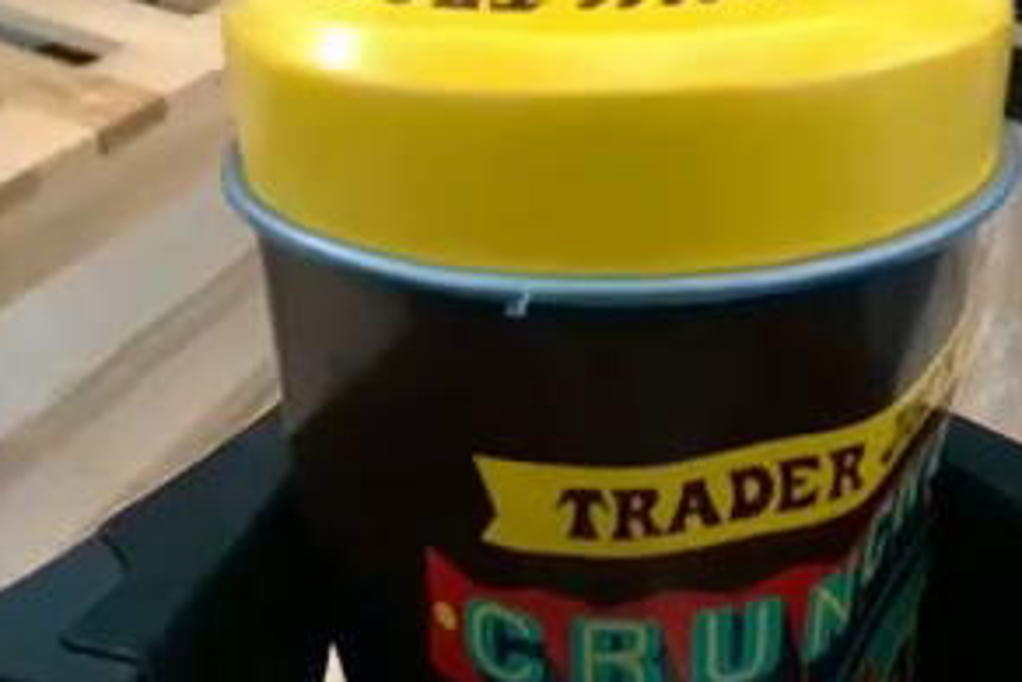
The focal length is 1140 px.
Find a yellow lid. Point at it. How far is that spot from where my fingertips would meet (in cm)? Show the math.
Where the fingertips would meet: pixel (586, 460), depth: about 11.0 cm
Yellow lid: pixel (617, 89), depth: about 5.7 cm
Ahead = object depth - fingertip depth = 5.7 - 11.0 = -5.3 cm
Right of the fingertips: about -0.3 cm
Down from the fingertips: about -2.8 cm
Total distance = sqrt(ahead^2 + right^2 + down^2) = sqrt((-5.3)^2 + (-0.3)^2 + (-2.8)^2) = 6.0 cm
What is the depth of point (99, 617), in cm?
6.3
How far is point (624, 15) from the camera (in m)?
0.061
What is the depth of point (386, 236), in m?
0.064
